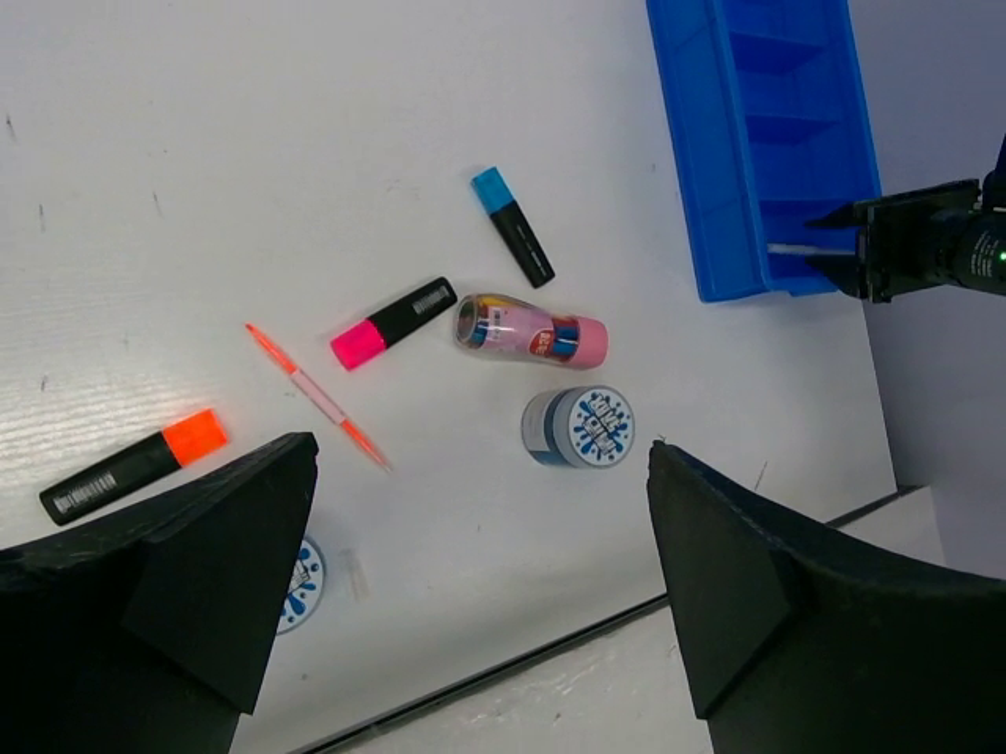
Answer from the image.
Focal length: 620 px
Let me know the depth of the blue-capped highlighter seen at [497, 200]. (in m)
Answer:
approximately 0.507 meters
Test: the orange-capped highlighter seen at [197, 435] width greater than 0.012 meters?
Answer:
yes
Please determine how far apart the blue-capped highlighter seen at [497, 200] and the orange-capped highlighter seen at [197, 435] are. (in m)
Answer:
approximately 0.289 meters
